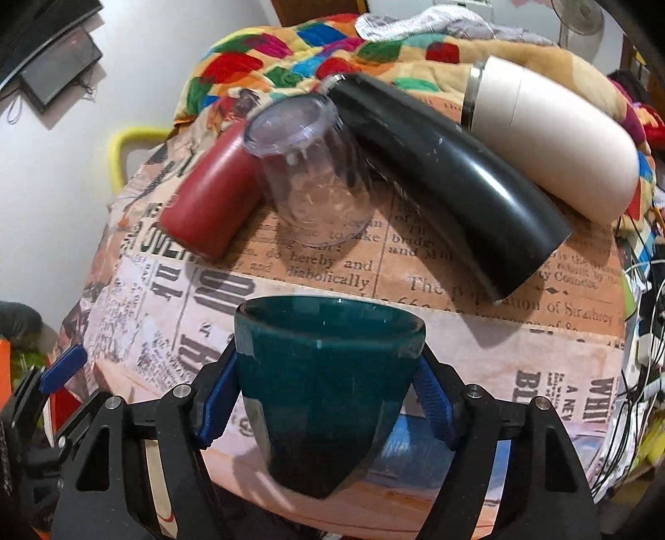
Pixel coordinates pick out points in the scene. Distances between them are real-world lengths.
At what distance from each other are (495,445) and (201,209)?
0.628 ft

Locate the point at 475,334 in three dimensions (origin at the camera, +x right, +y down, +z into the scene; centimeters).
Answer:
(8.6, 3.4, 12.5)

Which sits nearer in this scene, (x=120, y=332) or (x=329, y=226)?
(x=329, y=226)

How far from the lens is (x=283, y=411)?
0.241ft

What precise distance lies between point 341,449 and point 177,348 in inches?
6.43

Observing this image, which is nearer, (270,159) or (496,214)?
(496,214)

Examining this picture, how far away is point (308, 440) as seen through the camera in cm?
7.5

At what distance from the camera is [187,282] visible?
0.20m

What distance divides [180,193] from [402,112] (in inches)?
6.09

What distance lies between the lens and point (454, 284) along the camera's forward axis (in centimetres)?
13.9

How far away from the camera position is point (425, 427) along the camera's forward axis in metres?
0.12

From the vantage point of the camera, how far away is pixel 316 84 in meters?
0.47

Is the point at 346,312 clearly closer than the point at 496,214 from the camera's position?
No

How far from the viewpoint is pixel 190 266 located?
20.7 cm

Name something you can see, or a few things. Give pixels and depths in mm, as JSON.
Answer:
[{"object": "dark green cup", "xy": [328, 386], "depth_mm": 67}]

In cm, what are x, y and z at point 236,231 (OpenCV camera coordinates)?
(-7.2, -3.6, 20.3)

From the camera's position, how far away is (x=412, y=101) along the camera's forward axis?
0.13 meters

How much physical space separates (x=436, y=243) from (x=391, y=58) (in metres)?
0.56
